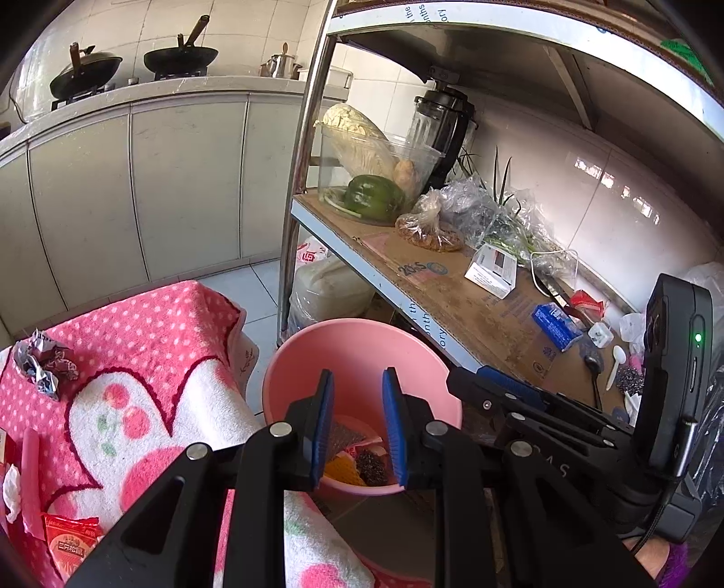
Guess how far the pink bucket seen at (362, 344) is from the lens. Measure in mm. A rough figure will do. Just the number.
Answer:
385
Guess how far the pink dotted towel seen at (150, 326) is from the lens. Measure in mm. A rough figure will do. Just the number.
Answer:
235
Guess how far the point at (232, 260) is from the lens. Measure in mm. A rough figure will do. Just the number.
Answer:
1045
